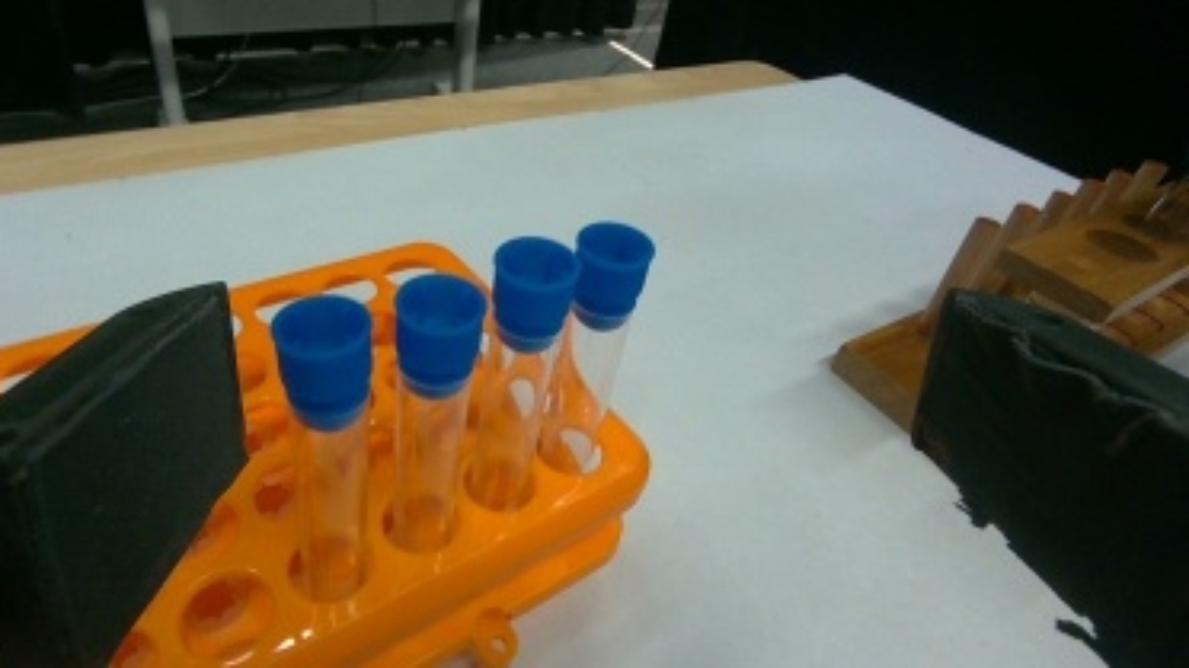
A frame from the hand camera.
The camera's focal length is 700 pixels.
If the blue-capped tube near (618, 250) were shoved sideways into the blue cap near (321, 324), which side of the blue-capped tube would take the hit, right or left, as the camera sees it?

left

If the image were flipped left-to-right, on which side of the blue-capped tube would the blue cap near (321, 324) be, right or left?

right

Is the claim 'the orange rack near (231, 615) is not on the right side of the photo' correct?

yes

